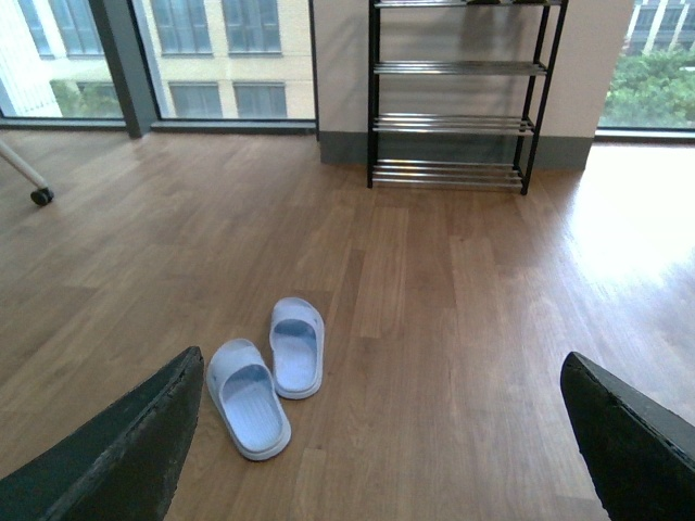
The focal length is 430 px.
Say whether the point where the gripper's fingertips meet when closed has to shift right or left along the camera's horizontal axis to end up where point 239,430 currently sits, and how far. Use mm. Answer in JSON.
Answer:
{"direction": "left", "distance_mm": 168}

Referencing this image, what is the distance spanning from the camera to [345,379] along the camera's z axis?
757 millimetres

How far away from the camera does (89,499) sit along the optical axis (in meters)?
0.062

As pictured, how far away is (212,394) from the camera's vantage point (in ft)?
2.303

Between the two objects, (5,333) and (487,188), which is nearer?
(5,333)

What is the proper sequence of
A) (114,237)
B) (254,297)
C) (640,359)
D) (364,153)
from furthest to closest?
(364,153), (114,237), (254,297), (640,359)

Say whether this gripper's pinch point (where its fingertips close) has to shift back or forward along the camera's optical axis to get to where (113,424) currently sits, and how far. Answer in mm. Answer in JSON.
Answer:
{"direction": "back", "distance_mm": 29}

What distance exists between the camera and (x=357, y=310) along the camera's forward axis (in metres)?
0.907

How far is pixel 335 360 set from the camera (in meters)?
0.794

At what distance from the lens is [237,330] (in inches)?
34.01

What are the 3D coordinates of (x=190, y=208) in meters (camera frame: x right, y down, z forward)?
(-0.488, -0.176, 1.338)

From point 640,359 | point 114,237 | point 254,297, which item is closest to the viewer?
point 640,359

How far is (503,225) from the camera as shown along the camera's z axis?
121.8cm

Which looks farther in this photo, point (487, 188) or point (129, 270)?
point (487, 188)

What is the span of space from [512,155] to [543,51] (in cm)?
33.3

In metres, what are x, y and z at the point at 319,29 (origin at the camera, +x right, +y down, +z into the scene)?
(-0.089, -0.753, 1.371)

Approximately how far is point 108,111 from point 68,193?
0.856 meters

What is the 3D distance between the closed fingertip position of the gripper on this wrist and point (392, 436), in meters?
0.612

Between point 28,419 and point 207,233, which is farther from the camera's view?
point 207,233

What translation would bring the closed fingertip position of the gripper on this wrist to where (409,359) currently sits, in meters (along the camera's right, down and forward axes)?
(0.105, 0.149, 0.689)

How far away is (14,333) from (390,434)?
2.551ft

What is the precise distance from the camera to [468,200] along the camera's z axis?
4.455 ft

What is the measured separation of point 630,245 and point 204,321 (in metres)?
1.068

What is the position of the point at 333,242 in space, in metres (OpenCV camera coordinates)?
(-0.037, -0.061, 1.150)

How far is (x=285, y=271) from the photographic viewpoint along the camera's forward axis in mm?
1038

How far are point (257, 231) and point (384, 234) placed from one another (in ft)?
1.160

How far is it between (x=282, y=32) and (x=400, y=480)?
1826mm
